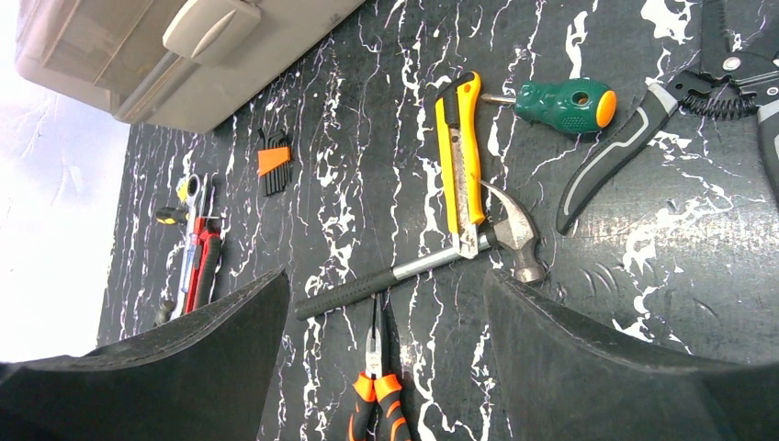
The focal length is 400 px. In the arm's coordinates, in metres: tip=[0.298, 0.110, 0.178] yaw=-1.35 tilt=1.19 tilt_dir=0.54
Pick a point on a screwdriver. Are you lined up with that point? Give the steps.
Screwdriver: at (571, 105)
Spot straight below the gripper: (522, 288)
Gap right in the image ≈ 0.052 m
Gap up in the image ≈ 0.107 m
Image right, in the arm's axes = (cos(yaw), sin(yaw)) = (cos(-1.35), sin(-1.35)) = (0.219, -0.976)
Image up, in the arm's axes = (-sin(yaw), cos(yaw)) = (0.976, 0.219)
Move = gap right · image right + gap up · image up = 0.052 · (0.219, -0.976) + 0.107 · (0.976, 0.219) = (0.116, -0.027) m
Target = tip + move = (0.298, 0.110) + (0.116, -0.027) = (0.414, 0.083) m
Distance to move = √(0.116² + (-0.027)²) = 0.119 m
Lined up (within 0.02 m)? 0.119 ≥ 0.02, so no
